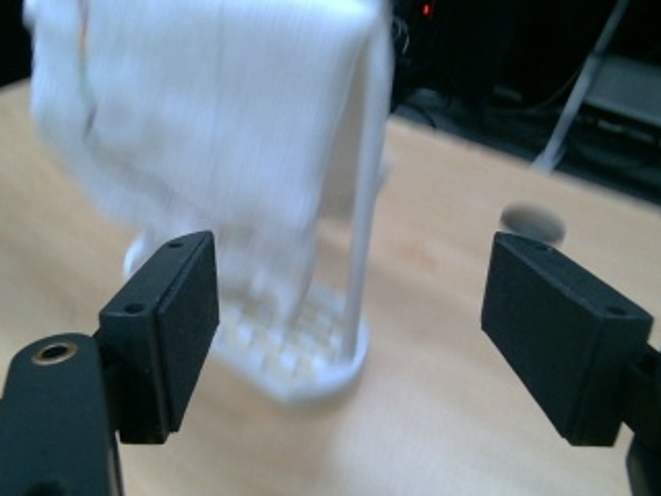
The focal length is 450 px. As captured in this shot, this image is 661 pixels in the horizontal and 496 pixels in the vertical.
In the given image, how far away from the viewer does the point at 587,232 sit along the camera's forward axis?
36.2cm

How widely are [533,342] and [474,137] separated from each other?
5.785ft

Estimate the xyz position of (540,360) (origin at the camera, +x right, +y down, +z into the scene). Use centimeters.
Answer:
(3.9, 2.1, 8.6)

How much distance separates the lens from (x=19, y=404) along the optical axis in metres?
0.055

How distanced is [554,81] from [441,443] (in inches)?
73.73

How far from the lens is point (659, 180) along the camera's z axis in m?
1.562

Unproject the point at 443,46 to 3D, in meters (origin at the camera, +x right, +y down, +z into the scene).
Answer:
(0.468, -0.841, 1.882)

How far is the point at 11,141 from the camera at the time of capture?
0.414 m

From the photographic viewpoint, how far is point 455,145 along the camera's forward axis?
447mm

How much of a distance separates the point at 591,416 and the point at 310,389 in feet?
0.544

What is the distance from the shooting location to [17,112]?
0.454 meters

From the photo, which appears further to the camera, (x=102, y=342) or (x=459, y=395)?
(x=459, y=395)

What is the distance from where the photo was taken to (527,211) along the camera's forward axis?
1.235 ft

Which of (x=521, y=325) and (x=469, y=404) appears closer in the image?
(x=521, y=325)

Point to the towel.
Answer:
[209, 102]

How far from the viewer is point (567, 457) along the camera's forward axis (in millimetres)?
231

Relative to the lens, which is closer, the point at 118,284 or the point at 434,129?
the point at 118,284

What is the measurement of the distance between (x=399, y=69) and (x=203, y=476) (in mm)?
1857
